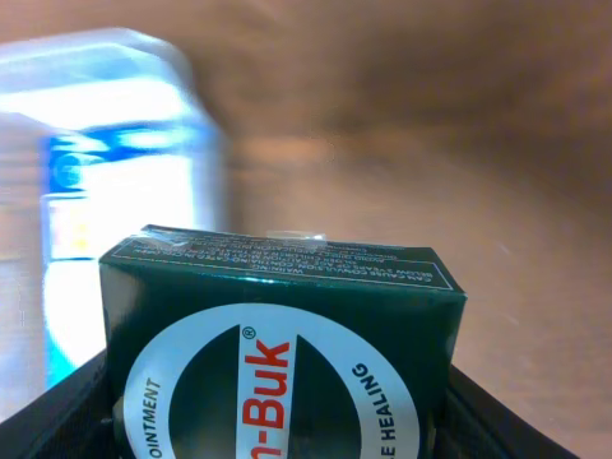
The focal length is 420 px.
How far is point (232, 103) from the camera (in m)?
0.267
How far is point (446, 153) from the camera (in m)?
0.241
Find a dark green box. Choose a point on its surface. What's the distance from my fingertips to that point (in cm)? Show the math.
Where the fingertips would meet: at (269, 379), depth ≈ 9.5 cm
Dark green box: at (281, 337), depth ≈ 6.6 cm
Ahead = object depth - fingertip depth = 6.6 - 9.5 = -2.9 cm
Right of the fingertips ≈ 0.2 cm
Down from the fingertips ≈ -1.7 cm
Straight-line distance = √(ahead² + right² + down²) = √((-2.9)² + 0.2² + (-1.7)²) = 3.4 cm
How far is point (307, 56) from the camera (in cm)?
25.8
